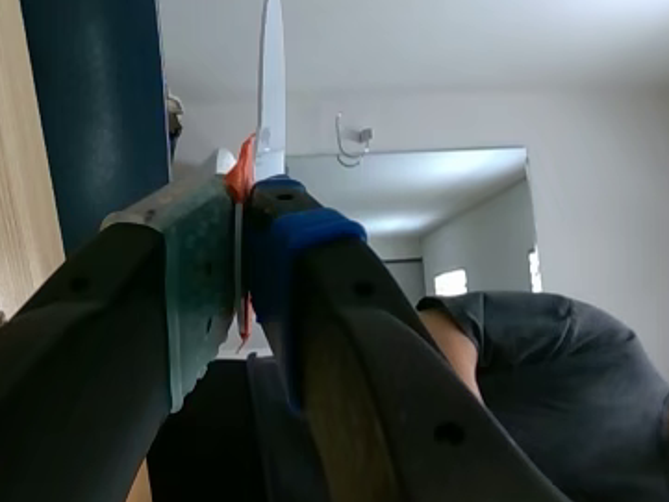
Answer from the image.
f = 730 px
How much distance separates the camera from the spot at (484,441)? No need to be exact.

~0.07 meters

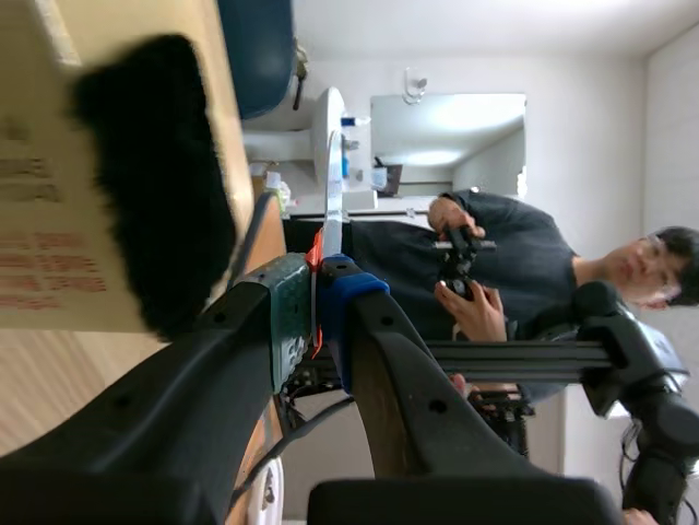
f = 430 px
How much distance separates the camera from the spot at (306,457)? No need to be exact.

~1.80 meters

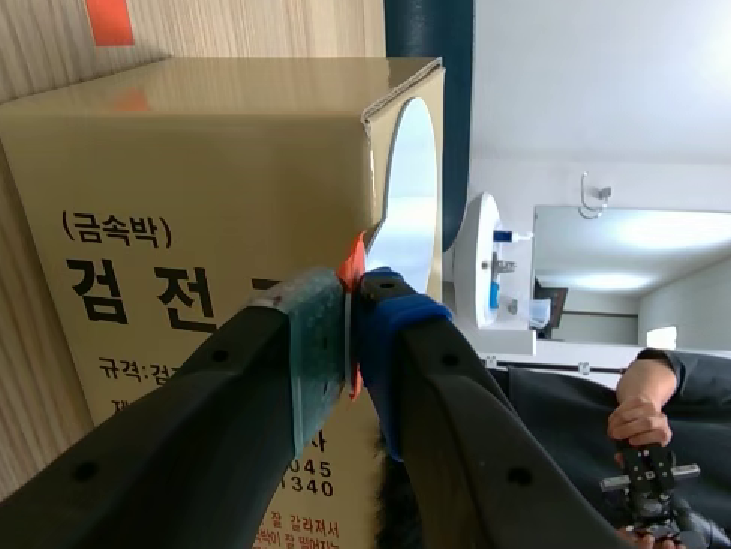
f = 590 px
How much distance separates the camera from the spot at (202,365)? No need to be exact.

~0.08 meters

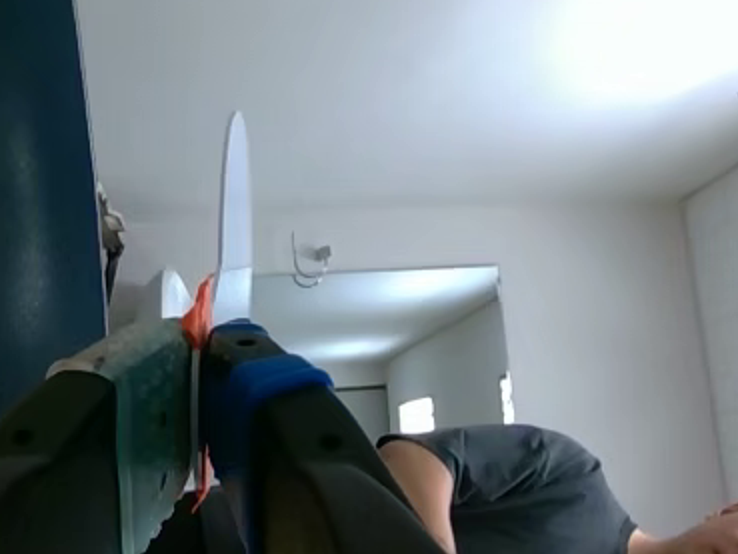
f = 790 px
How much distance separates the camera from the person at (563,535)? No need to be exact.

~1.08 meters

